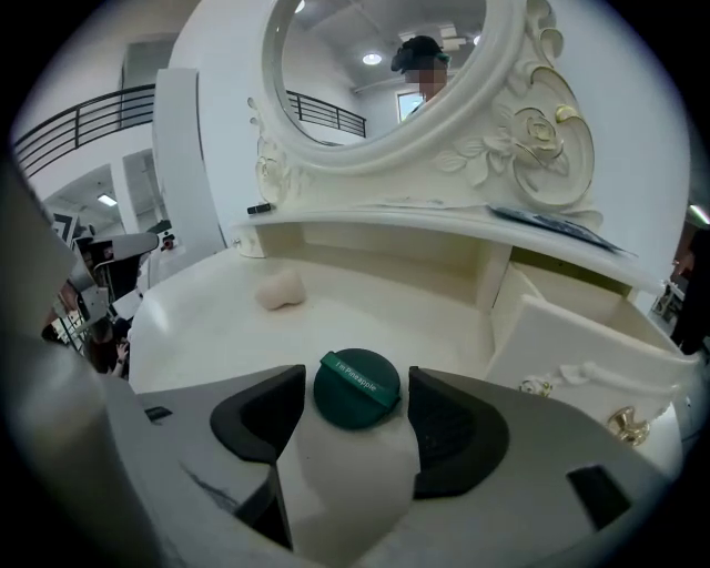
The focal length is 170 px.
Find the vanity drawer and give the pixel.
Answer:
(577,332)

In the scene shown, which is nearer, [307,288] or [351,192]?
[307,288]

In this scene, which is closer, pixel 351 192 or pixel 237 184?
pixel 351 192

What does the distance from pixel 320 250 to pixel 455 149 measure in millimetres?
288

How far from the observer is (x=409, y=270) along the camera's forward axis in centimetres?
23.0

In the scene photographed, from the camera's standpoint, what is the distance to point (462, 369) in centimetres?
10.0

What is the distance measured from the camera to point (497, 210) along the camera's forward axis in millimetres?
107

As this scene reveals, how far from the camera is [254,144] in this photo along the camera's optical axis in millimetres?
334

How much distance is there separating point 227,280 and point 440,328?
0.343 meters

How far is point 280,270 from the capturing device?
0.910 feet

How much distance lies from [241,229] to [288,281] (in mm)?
264

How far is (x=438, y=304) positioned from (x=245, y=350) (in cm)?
19.5

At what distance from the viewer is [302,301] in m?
0.190

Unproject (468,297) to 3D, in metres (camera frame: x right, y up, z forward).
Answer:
(0.127, -0.016, 0.165)

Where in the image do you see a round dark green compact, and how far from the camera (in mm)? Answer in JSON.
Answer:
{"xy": [358, 389], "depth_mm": 88}

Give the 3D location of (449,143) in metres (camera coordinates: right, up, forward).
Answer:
(0.119, 0.174, 0.155)

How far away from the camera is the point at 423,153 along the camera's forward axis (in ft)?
0.581

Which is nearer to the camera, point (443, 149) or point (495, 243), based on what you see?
point (495, 243)

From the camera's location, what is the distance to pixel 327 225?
334 millimetres
